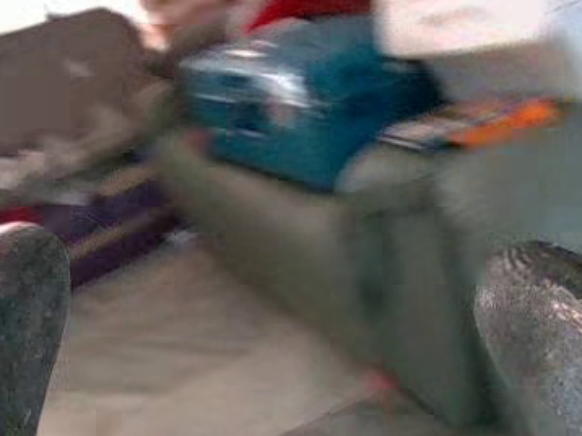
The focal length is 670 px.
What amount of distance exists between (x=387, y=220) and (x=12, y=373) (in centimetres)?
99.5

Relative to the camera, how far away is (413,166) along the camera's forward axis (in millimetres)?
966

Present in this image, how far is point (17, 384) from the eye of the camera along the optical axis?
75mm

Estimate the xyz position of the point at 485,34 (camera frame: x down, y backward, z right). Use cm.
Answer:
(-26.2, -97.1, 27.6)

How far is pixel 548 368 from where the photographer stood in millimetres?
86

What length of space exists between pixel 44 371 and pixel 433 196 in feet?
2.872

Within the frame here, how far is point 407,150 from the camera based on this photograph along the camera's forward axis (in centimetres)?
99.8

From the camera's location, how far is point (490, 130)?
0.922 meters

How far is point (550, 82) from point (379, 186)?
10.92 inches

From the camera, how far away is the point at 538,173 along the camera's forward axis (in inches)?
32.92

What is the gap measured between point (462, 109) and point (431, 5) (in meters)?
0.173

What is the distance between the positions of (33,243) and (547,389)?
2.76 inches

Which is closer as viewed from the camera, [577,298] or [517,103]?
[577,298]

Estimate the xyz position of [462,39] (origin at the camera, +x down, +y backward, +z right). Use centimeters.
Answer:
(-26.6, -100.9, 25.4)

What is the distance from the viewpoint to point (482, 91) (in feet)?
3.576

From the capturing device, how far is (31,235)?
0.092m

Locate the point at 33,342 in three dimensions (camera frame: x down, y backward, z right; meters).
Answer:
(0.016, -0.083, -0.033)

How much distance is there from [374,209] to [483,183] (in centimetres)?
23.1

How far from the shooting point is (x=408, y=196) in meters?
0.980
